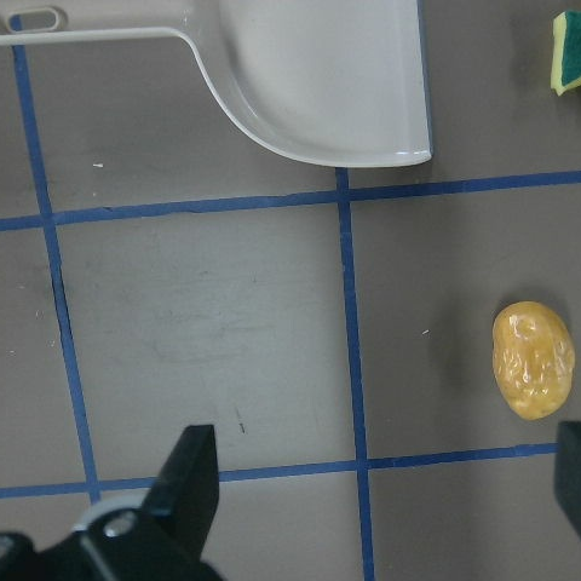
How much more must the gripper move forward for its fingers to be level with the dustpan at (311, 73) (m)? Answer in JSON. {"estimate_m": 0.31}
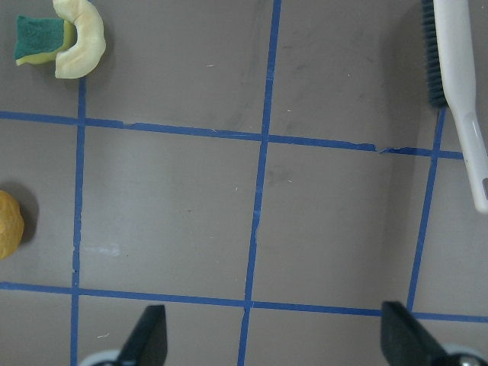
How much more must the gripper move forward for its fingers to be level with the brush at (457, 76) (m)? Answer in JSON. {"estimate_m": 0.28}
